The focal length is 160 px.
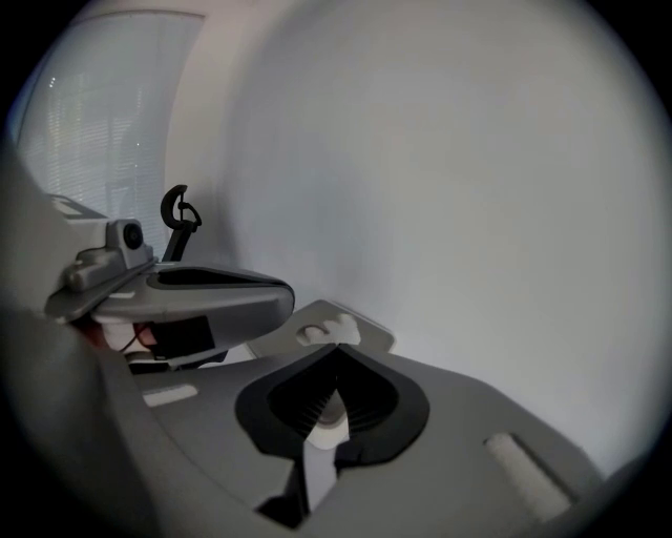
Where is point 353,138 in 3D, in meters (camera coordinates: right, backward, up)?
(0.022, -0.179, 0.172)

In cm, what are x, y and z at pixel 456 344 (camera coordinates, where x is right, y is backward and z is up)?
(14.9, -15.9, -9.8)

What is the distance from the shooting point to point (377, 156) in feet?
0.551

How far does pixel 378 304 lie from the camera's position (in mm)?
224

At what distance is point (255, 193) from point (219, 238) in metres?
0.647

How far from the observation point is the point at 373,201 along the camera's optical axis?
0.622ft

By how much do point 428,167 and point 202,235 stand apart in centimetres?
123.5

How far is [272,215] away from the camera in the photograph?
0.359m

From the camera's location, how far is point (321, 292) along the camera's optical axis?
30.3 centimetres

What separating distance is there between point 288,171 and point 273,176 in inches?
2.44

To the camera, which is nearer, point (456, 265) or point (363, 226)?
point (456, 265)

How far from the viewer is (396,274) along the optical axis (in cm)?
19.5

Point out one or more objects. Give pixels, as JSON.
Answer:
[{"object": "box", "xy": [371, 337]}, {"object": "tissue", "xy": [334, 330]}]

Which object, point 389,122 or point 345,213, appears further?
point 345,213

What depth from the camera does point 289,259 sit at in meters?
0.351

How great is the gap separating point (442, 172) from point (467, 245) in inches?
3.06

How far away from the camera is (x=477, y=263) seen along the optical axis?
130 mm

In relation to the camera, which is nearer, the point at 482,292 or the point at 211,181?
the point at 482,292
